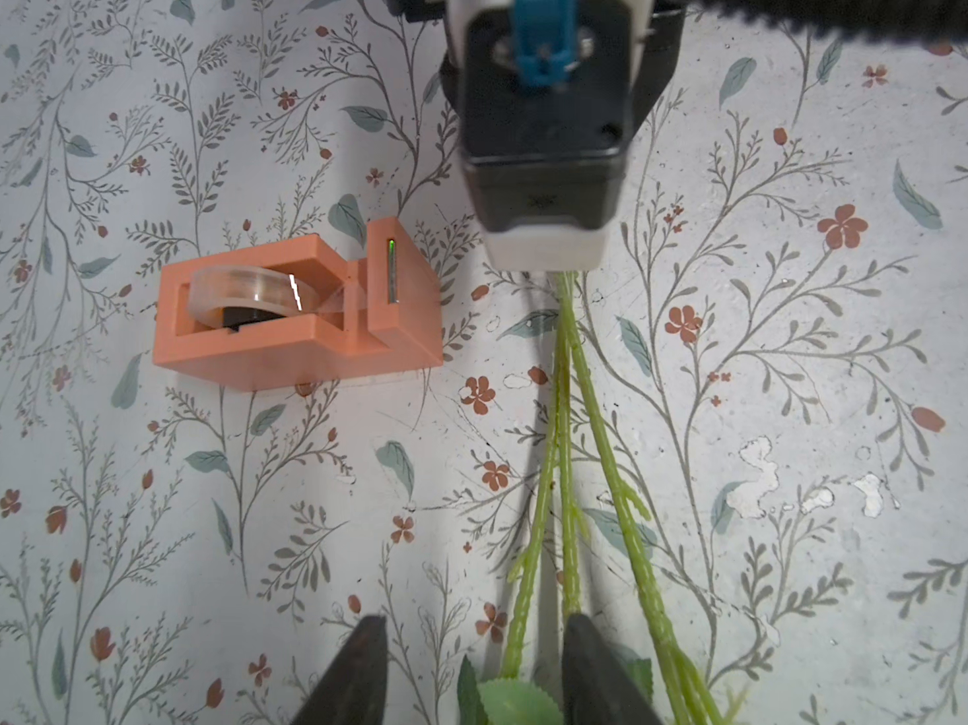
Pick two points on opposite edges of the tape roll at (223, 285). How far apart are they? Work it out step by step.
Physical span ≈ 5.0 cm
Edges: (189, 297), (318, 297)
Span in pixels = 318 - 189 = 129 px
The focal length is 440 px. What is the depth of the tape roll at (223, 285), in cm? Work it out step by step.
Depth = focal length * physical span / span in pixels = 440 * 5.0 / 129 = 17.1 cm
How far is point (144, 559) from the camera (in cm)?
23.6
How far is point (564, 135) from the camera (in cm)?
7.8
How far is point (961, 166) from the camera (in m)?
0.177
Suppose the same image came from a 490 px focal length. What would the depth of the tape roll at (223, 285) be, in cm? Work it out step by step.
Depth = focal length * physical span / span in pixels = 490 * 5.0 / 129 = 19.0 cm
